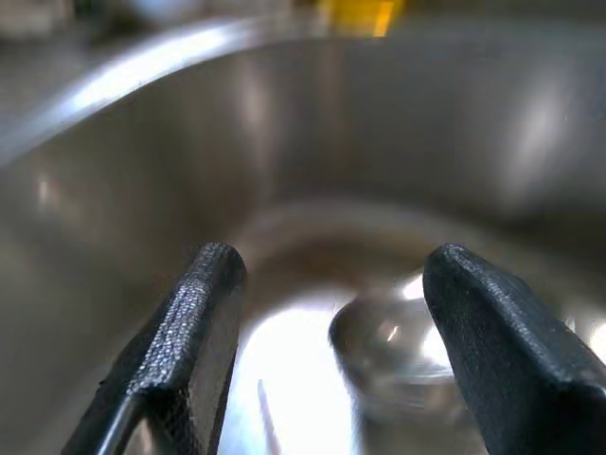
Looking at the spot at pixel column 490, row 311 and the spot at pixel column 312, row 394, what sits nearer the lens is the spot at pixel column 490, row 311.
In the depth comparison of the spot at pixel column 83, row 90 and the spot at pixel column 520, row 386, the closer one is the spot at pixel column 520, row 386.
The 3D distance between the spot at pixel column 490, row 311 and the spot at pixel column 312, row 395 comes to 10.1 inches.
